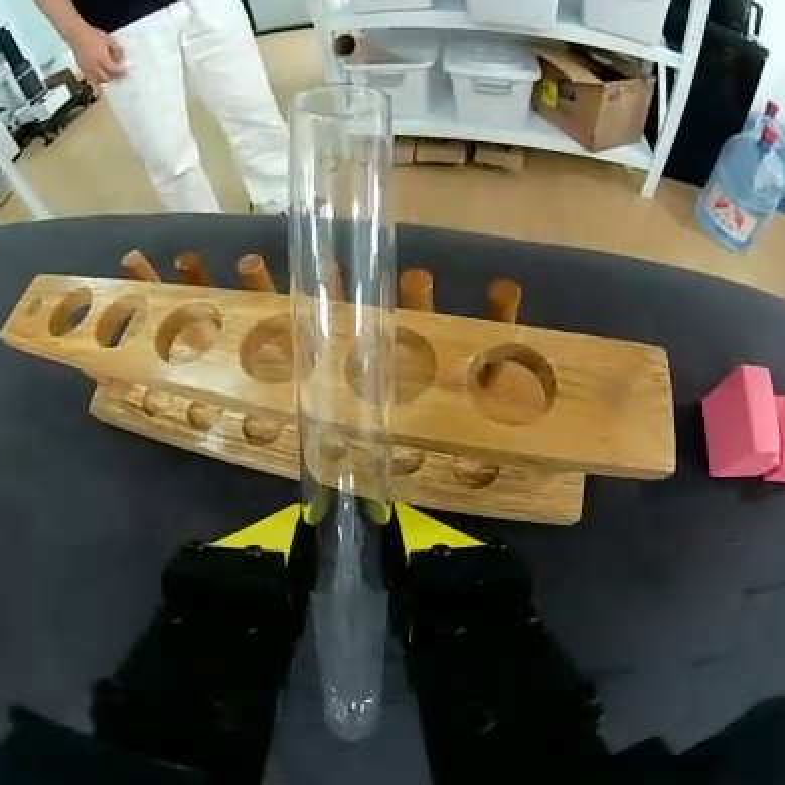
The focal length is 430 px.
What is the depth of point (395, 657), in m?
0.121
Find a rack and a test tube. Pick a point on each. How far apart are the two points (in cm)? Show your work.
Rack: at (550, 137), depth ≈ 118.2 cm
Test tube: at (339, 216), depth ≈ 8.3 cm
Difference in the image plane ≈ 93.9 cm
Depth difference = 118.2 - 8.3 = 109.9 cm
Total distance = √(difference in the image plane² + depth difference²) = √(93.9² + 109.9²) = 144.6 cm
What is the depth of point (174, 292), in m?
0.126
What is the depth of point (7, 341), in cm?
13.6
